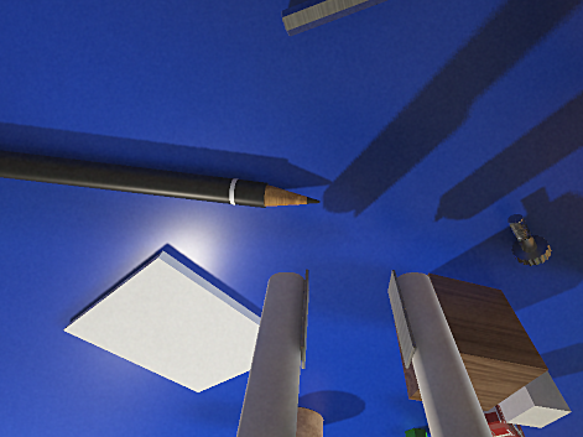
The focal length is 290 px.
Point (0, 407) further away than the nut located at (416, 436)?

Yes.

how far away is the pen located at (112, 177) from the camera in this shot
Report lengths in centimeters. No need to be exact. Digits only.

10

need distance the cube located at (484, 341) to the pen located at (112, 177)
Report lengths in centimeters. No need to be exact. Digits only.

14

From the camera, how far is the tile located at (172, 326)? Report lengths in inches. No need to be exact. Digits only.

6

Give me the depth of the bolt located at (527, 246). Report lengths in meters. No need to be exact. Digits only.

0.09

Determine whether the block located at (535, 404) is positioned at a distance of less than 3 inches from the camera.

No.

